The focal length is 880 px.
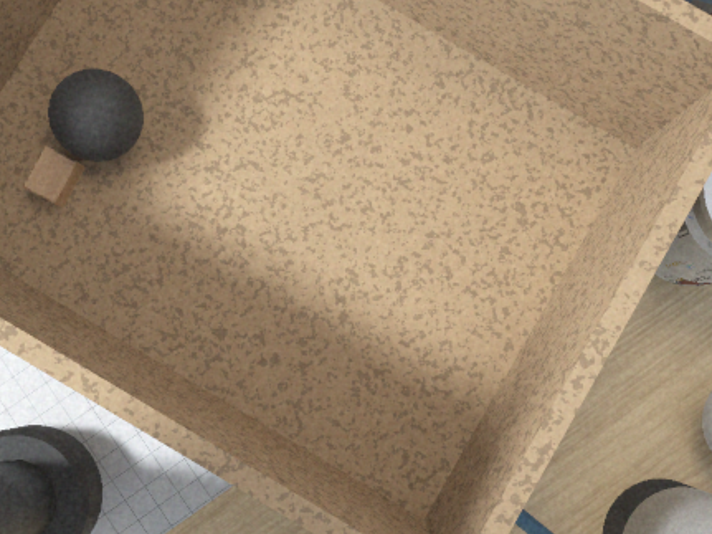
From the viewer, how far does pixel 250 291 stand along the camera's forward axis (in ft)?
1.860

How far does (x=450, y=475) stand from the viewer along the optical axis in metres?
0.550

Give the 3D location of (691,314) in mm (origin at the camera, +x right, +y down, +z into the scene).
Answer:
(220, 31, 568)

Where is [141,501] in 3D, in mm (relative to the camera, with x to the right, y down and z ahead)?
(-136, 149, 556)

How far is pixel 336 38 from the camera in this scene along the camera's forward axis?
0.585 m

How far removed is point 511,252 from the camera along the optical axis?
0.569 meters

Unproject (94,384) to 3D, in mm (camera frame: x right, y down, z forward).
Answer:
(-117, 53, 395)

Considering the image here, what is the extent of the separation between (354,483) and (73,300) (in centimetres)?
21.5

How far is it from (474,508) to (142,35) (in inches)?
14.66

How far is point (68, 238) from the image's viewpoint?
1.875ft

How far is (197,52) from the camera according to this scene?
585 mm

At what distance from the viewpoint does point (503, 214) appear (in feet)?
1.875

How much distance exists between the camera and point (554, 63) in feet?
1.728

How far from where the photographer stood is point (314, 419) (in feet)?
1.830

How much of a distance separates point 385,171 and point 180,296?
15.6 cm
